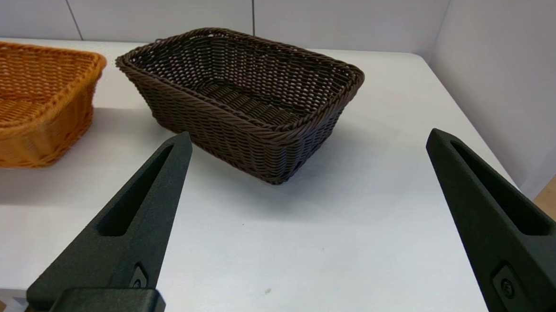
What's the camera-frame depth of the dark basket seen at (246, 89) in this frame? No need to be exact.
around 52 cm
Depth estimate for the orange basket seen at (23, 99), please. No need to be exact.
around 51 cm
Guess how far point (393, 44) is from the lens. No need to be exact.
around 69 cm
